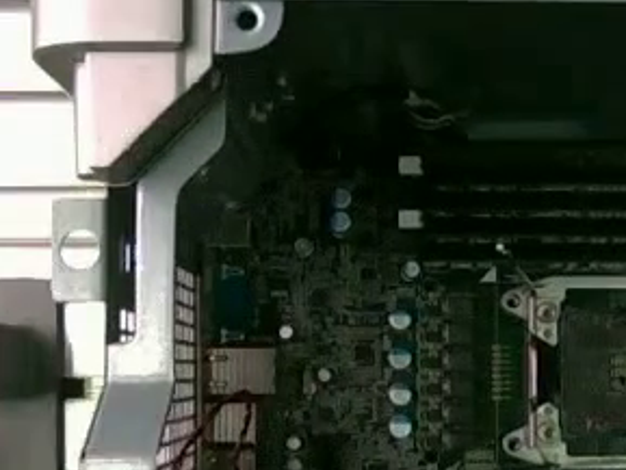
Quick sanity check: the surface at (200, 141) more than 9 cm out from the camera? Reply YES or NO. YES
Going by depth from the camera, is the surface at (460, 434) the nearer one relative to the surface at (20, 81)? Reply YES or NO. YES
Estimate how far the surface at (460, 434) lies from the surface at (200, 141) in the physical scene. 17.0 cm
Need depth of the surface at (76, 343) from the camera. 36.0 cm
